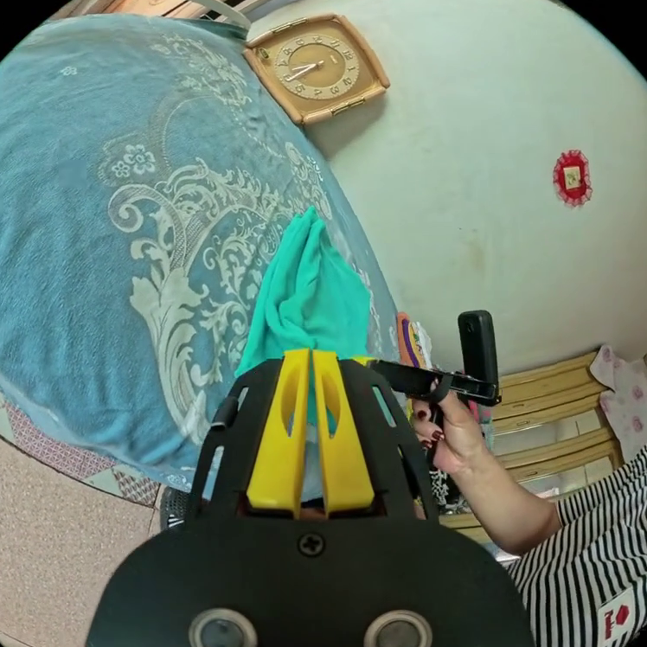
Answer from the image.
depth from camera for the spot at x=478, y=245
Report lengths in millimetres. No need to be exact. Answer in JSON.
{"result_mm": 1216}
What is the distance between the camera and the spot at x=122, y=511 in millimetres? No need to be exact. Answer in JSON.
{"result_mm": 424}
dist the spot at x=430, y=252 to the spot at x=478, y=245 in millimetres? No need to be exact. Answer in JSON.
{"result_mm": 299}
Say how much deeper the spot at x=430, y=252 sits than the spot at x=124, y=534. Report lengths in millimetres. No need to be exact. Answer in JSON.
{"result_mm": 917}
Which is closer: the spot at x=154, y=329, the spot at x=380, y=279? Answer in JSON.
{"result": "spot at x=154, y=329"}
